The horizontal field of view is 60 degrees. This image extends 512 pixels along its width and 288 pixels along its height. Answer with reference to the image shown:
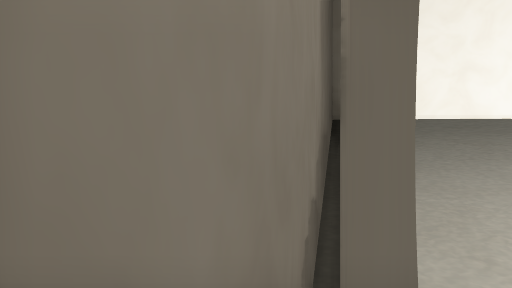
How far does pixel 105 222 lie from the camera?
185mm

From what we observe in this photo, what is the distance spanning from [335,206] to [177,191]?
89.46 inches

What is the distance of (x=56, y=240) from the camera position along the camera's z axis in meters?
0.153

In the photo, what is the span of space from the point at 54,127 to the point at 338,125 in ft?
17.089

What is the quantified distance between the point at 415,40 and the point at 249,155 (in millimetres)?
462

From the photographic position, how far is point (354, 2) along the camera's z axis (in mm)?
102

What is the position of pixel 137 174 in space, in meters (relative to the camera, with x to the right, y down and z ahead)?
(-0.058, 0.015, 0.214)

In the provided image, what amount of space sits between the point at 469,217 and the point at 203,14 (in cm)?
227.1

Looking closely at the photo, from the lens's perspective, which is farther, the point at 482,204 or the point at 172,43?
the point at 482,204

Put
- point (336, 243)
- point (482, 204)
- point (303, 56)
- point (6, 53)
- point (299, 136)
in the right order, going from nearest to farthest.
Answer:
point (6, 53) < point (299, 136) < point (303, 56) < point (336, 243) < point (482, 204)

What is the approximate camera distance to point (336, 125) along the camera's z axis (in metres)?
5.253

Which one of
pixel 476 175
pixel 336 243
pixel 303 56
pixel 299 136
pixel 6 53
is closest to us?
pixel 6 53

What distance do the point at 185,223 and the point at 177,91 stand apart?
84 mm

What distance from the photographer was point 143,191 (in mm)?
221

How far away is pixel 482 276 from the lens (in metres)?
1.651

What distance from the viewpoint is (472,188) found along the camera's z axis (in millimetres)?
2700

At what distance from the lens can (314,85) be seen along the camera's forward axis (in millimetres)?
1687

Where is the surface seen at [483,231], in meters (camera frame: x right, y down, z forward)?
(1.064, 0.409, 2.058)

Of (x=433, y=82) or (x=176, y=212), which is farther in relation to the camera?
(x=433, y=82)

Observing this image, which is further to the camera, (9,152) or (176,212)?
(176,212)

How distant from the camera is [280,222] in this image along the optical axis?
0.734 m

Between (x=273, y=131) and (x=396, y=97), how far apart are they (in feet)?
2.059

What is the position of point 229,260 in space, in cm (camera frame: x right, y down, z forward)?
(-2.4, 10.4, 39.5)
